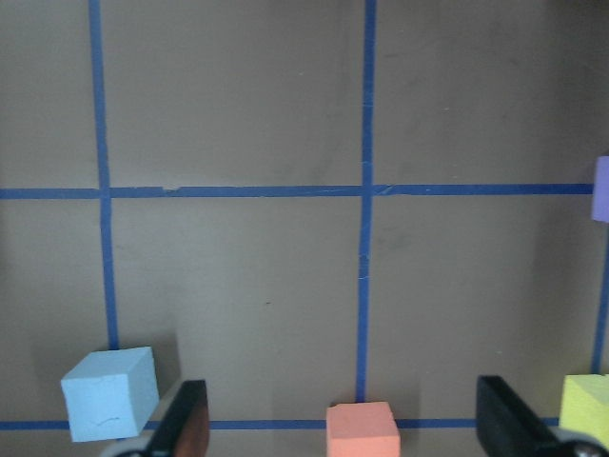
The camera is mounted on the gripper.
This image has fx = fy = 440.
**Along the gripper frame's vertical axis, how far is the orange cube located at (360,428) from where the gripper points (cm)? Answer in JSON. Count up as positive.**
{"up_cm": -15}

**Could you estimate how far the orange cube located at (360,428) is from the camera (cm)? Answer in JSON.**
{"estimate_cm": 41}

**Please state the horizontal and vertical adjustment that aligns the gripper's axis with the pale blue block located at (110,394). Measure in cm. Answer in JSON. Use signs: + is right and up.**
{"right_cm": -18, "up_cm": -11}

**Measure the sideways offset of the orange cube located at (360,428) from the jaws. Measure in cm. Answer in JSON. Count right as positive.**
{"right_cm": 4}

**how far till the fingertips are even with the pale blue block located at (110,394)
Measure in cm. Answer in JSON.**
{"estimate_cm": 21}

